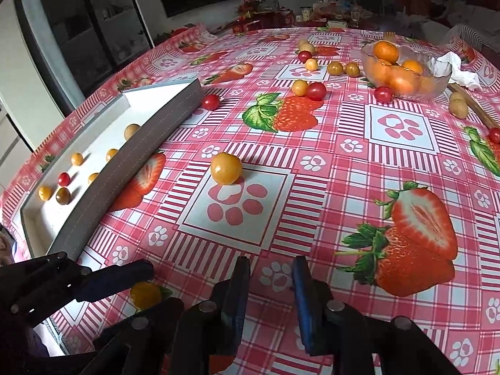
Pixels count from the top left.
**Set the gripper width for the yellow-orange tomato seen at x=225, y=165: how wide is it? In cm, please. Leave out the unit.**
2.4

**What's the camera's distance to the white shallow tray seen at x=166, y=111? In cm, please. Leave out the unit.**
21.7

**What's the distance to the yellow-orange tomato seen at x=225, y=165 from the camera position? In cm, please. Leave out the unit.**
16.2

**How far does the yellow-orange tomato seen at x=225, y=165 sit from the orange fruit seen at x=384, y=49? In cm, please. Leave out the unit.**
25.9

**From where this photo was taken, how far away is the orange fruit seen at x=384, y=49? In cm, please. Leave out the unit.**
21.4

